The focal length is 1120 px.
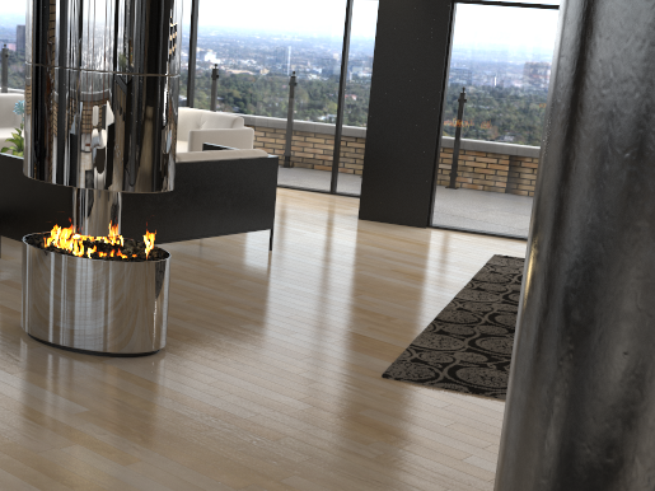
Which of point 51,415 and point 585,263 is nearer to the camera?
point 585,263

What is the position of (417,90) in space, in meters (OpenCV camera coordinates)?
(0.80, -1.38, 10.27)

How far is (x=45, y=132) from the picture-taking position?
227 inches

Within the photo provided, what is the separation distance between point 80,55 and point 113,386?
1650mm

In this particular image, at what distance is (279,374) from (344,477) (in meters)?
1.33

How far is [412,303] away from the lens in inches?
300

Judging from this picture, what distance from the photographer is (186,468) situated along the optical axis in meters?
4.54

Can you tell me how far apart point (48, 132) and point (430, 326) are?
8.71 feet

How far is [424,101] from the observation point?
1027 centimetres

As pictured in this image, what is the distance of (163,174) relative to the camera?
5779 mm

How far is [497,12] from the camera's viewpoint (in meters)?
10.1

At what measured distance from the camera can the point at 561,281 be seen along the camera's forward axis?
106cm

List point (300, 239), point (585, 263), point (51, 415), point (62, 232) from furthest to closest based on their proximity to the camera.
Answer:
1. point (300, 239)
2. point (62, 232)
3. point (51, 415)
4. point (585, 263)

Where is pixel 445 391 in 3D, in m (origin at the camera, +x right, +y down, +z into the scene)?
(0.61, 0.76, 5.84)

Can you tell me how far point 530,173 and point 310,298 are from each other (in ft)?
11.3

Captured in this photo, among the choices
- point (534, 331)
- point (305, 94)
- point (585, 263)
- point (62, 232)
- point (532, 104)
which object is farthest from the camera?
point (305, 94)

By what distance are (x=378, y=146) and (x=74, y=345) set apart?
5.14 meters

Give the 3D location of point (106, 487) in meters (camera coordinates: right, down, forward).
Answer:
(-0.86, 0.94, 4.29)

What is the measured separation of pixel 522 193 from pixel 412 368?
4.46m

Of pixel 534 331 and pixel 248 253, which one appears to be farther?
pixel 248 253

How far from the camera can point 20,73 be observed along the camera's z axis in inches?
454

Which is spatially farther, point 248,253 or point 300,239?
point 300,239

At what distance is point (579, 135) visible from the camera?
1033 millimetres
